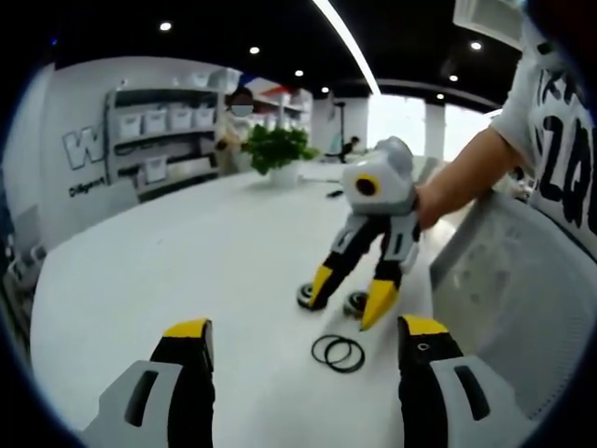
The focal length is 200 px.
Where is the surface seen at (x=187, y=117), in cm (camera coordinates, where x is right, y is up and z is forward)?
(-132.1, 128.6, 172.5)

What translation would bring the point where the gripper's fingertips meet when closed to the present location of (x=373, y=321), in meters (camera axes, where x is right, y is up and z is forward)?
(0.056, -0.020, 0.033)

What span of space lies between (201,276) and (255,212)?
326mm

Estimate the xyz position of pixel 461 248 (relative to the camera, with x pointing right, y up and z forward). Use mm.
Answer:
(283, -35, 272)

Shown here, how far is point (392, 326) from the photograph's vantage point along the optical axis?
0.707ft

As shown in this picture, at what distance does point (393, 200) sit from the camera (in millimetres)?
192

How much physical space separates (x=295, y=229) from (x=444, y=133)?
5329mm

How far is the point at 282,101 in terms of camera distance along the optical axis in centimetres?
311.6

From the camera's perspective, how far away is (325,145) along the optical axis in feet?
16.056

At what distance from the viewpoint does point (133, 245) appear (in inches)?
15.63

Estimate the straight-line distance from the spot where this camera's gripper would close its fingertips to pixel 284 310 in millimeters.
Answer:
147

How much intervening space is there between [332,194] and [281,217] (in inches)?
10.96

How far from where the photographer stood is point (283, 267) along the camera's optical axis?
1.122 feet

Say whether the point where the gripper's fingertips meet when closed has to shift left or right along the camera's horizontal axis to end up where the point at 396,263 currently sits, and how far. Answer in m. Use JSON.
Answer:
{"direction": "right", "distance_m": 0.084}

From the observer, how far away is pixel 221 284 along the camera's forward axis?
29.5 cm

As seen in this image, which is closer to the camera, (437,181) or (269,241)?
(437,181)

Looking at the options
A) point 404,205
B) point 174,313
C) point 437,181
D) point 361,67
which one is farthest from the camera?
point 361,67

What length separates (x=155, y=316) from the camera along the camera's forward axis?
8.26 inches

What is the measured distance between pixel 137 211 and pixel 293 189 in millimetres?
745

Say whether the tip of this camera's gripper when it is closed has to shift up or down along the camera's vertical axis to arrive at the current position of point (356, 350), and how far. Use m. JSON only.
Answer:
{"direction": "down", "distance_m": 0.078}

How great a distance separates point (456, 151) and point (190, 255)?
559.1 centimetres

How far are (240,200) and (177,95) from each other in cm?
218.7

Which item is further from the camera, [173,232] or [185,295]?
[173,232]

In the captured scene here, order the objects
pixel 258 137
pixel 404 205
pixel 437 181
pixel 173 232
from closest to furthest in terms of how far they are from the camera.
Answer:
pixel 404 205
pixel 437 181
pixel 173 232
pixel 258 137

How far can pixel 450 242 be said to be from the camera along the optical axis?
299 mm

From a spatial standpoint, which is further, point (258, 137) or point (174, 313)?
point (258, 137)

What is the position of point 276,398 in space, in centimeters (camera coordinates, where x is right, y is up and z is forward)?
(-2.5, -16.1, 13.7)
